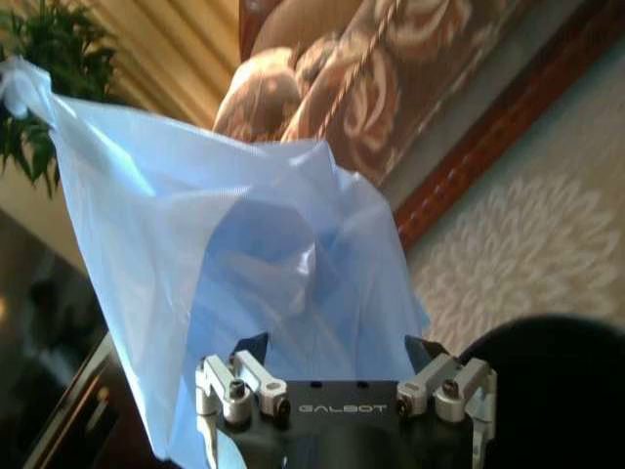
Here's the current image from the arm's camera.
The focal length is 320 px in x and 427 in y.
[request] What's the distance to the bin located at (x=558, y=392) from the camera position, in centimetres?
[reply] 31.0
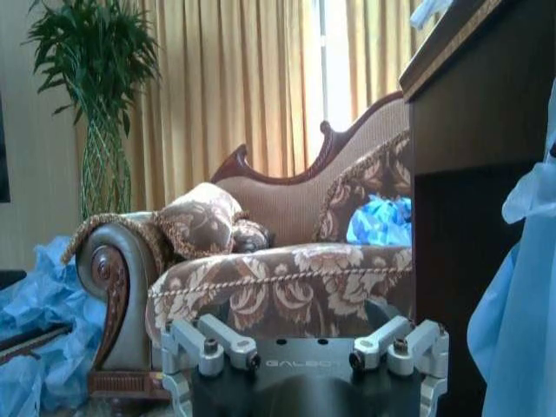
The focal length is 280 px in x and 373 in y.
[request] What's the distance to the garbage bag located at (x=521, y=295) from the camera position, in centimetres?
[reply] 24.2
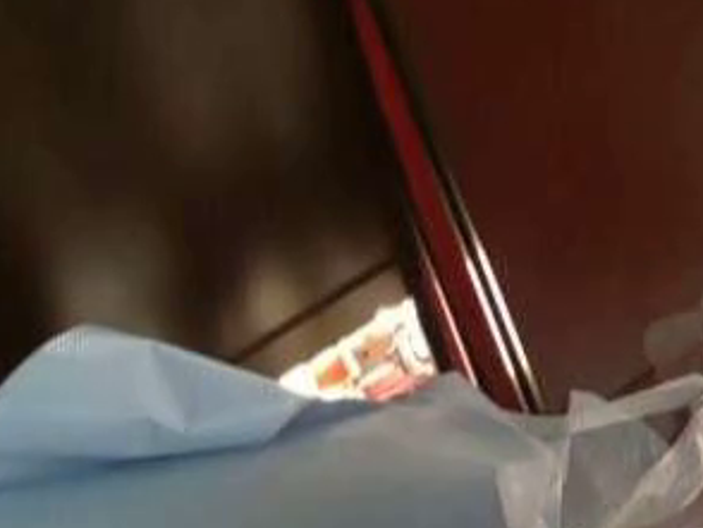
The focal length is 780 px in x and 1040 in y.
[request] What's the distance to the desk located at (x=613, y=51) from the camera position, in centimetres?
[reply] 28.8
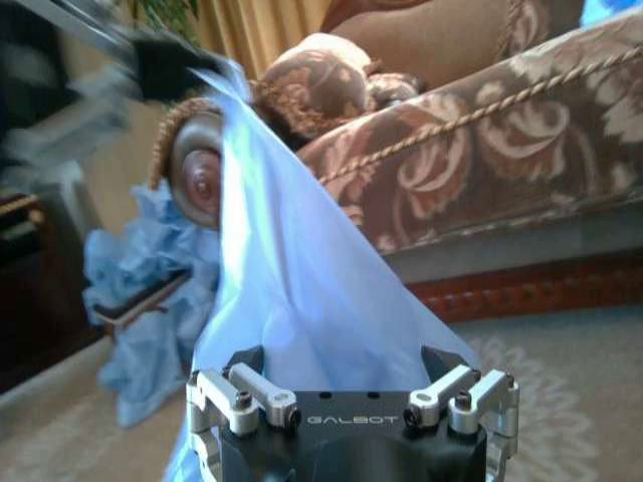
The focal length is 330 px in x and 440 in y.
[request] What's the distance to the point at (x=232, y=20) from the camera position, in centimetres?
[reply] 233.8
